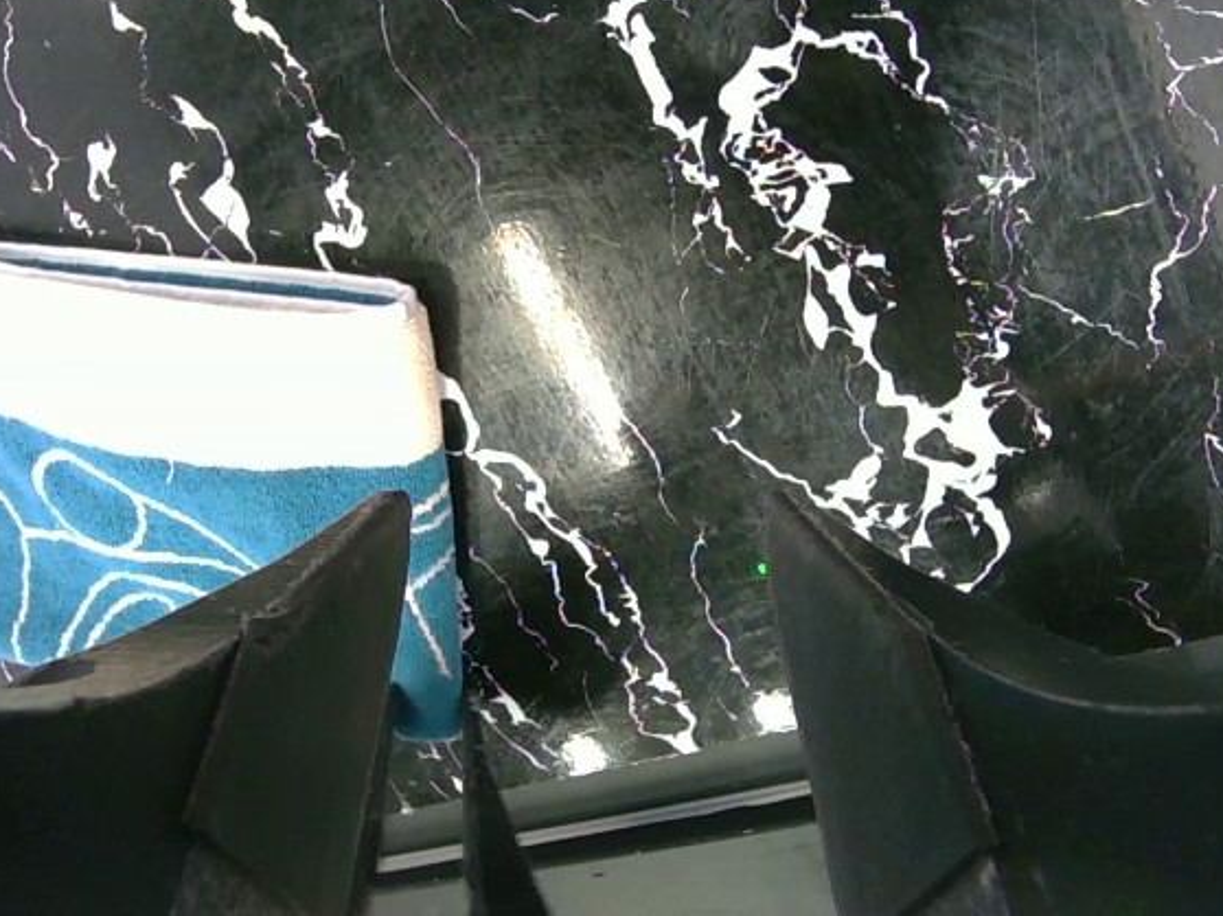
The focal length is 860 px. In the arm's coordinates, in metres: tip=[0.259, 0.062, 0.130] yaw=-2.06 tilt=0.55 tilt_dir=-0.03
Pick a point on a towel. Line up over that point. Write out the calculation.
Towel: at (119, 432)
Going straight down, the gripper lands at: (694, 318)
Offset right in the image ~ -0.190 m
Offset up in the image ~ -0.045 m
Image right, in the arm's axes = (cos(yaw), sin(yaw)) = (cos(-2.06), sin(-2.06)) = (-0.470, -0.883)
Image up, in the arm's axes = (-sin(yaw), cos(yaw)) = (0.883, -0.470)
Move = offset right * image right + offset up * image up = -0.190 * (-0.470, -0.883) + (-0.045) * (0.883, -0.470) = (0.050, 0.189) m
Target = tip + move = (0.259, 0.062) + (0.050, 0.189) = (0.309, 0.251) m
Distance to move = sqrt(0.050**2 + 0.189**2) = 0.196 m
Lined up before moving (within 0.02 m)? 0.196 >= 0.02, so no
